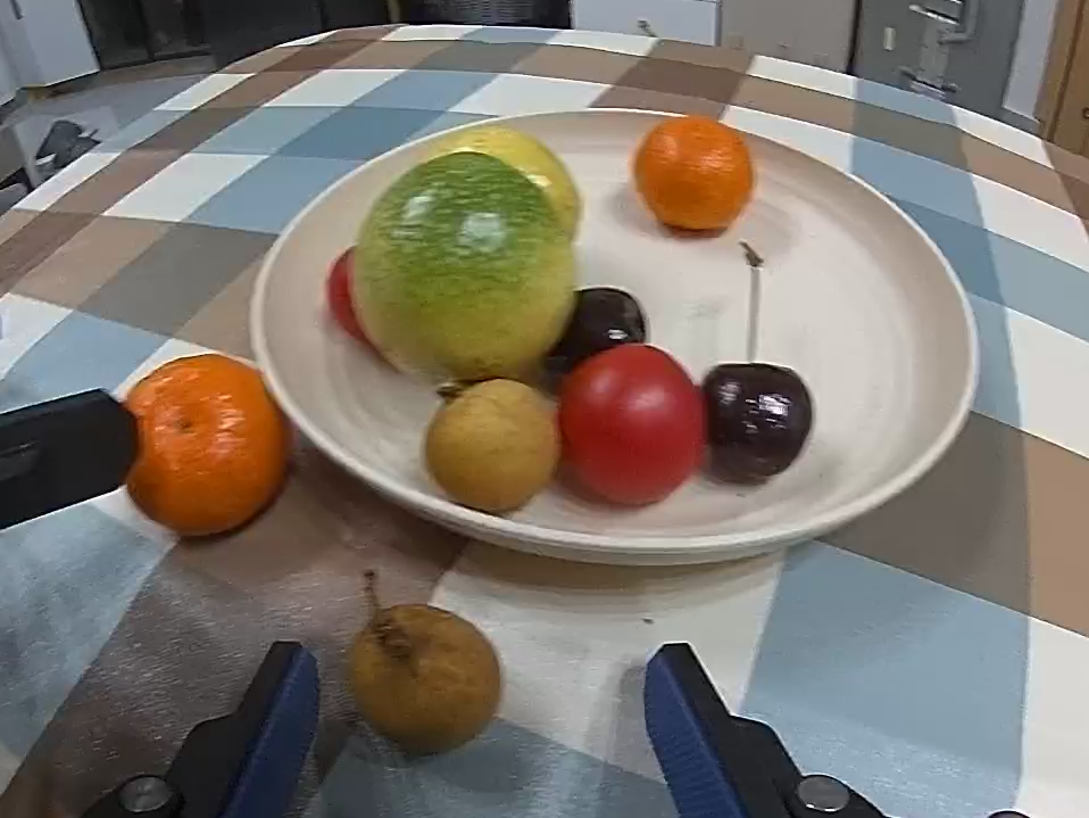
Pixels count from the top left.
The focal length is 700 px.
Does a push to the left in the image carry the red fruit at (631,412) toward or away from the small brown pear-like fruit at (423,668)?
Toward

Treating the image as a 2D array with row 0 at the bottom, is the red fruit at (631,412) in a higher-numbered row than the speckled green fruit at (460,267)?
No

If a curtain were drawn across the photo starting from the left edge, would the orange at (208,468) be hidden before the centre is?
Yes

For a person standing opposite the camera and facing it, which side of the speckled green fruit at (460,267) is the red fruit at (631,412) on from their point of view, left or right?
Left

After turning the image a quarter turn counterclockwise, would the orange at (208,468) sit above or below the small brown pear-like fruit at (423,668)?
Below

